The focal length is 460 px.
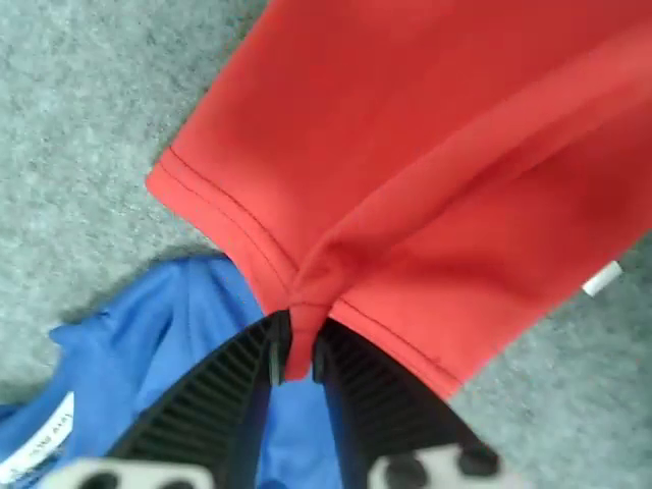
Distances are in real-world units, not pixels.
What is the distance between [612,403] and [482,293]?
82 millimetres

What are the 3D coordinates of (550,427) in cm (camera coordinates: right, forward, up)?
(9.5, 19.3, -7.6)

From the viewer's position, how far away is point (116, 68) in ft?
0.58

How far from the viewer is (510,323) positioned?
0.527 feet

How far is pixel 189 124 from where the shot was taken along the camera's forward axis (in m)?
0.16

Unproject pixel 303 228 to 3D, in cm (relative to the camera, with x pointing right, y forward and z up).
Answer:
(-0.7, 16.1, 0.6)

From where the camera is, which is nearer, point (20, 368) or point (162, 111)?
point (162, 111)

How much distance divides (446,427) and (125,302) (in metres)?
0.15

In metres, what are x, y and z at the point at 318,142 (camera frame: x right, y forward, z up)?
(-0.002, 0.156, 0.035)

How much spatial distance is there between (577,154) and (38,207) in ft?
0.69

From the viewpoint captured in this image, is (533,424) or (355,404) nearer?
(355,404)

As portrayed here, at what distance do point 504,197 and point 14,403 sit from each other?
0.25 metres

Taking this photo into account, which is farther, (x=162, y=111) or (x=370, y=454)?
(x=162, y=111)

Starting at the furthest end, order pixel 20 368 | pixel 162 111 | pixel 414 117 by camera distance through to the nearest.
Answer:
pixel 20 368 > pixel 162 111 > pixel 414 117

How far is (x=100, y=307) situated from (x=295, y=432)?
0.340ft

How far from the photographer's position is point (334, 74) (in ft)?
0.50

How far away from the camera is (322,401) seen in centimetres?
19.8

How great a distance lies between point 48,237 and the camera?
202 millimetres

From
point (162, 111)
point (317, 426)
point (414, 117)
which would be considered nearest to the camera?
point (414, 117)

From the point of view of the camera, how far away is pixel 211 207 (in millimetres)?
167

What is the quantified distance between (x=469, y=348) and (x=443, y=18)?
0.11m

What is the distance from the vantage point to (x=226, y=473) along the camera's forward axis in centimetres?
7.6

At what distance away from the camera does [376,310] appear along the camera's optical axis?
0.16 meters
